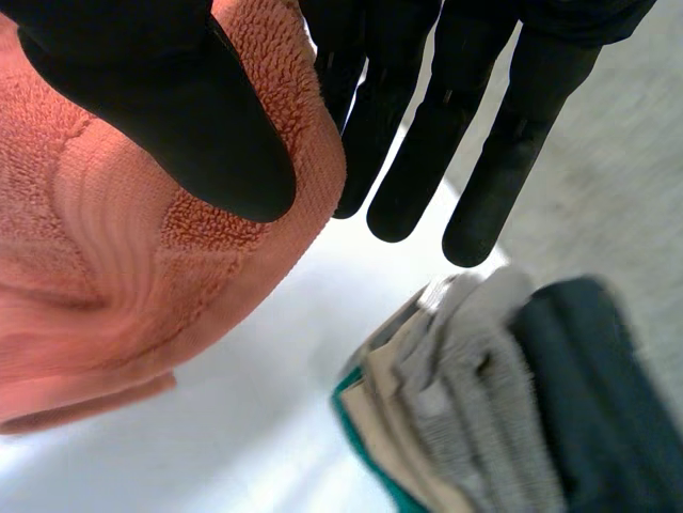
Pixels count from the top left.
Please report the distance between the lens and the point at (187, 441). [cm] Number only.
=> 26.5
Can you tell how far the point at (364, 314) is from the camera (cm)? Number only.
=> 41.4
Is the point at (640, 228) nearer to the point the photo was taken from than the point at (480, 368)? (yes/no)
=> No.
